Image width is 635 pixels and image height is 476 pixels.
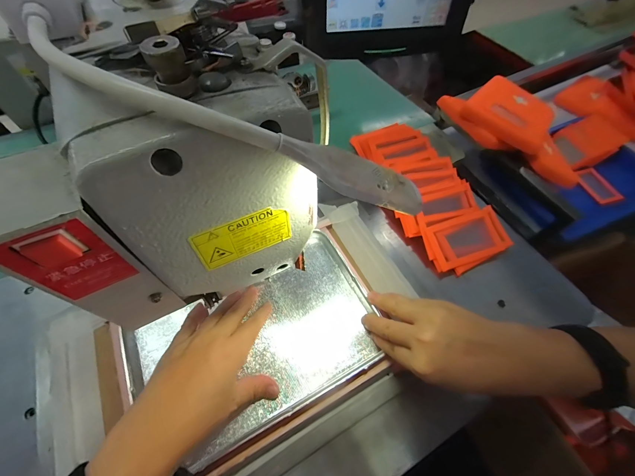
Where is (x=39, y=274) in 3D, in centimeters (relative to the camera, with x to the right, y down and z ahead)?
(-13.0, 1.7, 12.8)

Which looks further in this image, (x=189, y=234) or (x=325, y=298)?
(x=325, y=298)

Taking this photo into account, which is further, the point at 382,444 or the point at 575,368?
the point at 382,444

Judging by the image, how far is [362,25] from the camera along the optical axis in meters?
0.33

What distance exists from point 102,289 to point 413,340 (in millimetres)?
238

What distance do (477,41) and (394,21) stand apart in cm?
103.1

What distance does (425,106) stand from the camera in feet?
3.72

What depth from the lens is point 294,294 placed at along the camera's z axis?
0.34m

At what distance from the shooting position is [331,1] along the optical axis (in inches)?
11.93

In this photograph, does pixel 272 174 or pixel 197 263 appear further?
pixel 197 263

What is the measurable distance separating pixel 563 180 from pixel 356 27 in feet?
1.97

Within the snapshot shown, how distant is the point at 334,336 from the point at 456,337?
134 millimetres

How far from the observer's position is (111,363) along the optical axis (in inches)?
11.45

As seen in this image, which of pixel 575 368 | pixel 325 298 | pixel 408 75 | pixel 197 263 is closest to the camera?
pixel 197 263

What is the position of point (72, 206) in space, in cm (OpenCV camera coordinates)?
(-10.3, -1.3, 11.6)

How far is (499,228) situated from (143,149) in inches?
17.18

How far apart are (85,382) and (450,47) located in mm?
1549

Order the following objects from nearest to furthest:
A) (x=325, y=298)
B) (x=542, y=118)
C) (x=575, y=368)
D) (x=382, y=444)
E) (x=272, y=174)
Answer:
(x=272, y=174) < (x=575, y=368) < (x=382, y=444) < (x=325, y=298) < (x=542, y=118)

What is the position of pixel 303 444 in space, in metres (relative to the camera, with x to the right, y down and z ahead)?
(-0.014, 0.204, 0.270)

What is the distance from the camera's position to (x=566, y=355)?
228mm

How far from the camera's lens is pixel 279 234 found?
7.49 inches

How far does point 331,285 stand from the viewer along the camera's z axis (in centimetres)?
34.8

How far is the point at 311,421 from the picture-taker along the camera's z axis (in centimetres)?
27.3
